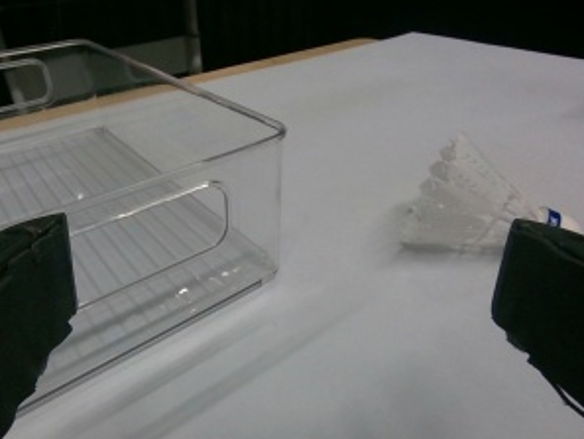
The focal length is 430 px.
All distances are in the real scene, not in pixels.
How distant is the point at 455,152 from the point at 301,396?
0.443 ft

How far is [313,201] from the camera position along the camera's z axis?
27.8 centimetres

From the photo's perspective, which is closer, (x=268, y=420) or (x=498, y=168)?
(x=268, y=420)

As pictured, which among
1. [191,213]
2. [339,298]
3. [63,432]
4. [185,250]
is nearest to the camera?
[63,432]

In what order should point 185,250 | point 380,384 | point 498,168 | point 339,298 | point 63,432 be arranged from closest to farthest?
point 63,432, point 380,384, point 339,298, point 185,250, point 498,168

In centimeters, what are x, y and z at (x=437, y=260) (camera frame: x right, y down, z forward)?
(7.6, 2.2, 23.5)

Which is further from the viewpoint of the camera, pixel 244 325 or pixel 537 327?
pixel 244 325

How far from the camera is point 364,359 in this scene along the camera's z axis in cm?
18.1

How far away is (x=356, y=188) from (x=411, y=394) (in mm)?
152

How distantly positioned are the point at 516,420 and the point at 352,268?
0.093m

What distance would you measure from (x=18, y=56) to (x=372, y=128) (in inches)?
11.28

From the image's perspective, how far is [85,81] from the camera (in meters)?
0.341

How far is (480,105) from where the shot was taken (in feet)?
1.409

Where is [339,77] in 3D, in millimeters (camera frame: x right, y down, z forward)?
(52, -159, 485)

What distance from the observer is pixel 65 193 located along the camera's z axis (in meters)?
0.273

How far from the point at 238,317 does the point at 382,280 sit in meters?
0.075

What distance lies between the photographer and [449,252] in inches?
9.48

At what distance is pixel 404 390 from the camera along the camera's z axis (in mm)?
171

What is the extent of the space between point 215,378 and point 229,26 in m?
1.234

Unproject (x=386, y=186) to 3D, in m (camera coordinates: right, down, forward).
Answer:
(0.063, -0.023, 0.297)

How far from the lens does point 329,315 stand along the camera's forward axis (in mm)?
199

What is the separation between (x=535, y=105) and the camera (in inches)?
17.06
